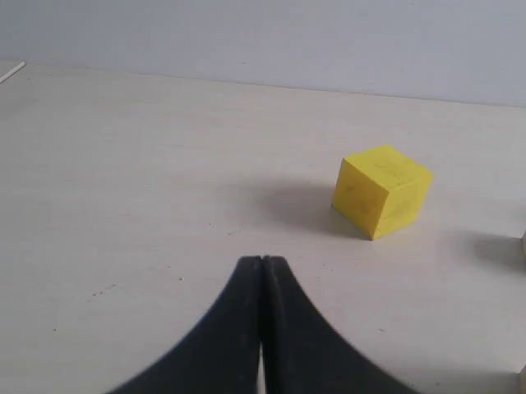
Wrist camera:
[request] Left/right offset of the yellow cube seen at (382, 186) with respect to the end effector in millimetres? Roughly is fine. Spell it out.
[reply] Right one hundred four millimetres.
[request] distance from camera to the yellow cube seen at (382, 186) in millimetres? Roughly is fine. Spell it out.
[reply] Three hundred fifty-four millimetres.
